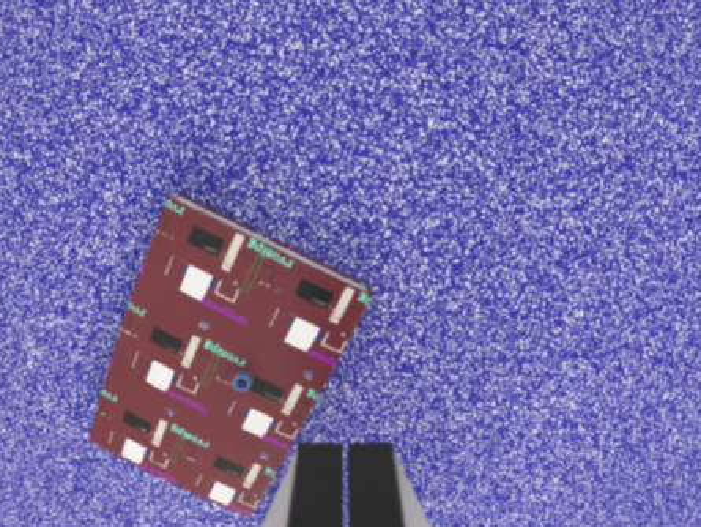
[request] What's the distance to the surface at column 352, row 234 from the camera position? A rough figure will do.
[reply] 27 centimeters
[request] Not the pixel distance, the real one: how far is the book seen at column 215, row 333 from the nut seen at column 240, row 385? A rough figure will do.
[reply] 3 centimeters
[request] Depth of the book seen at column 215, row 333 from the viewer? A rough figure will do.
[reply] 27 centimeters
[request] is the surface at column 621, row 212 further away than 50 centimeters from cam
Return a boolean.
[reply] false
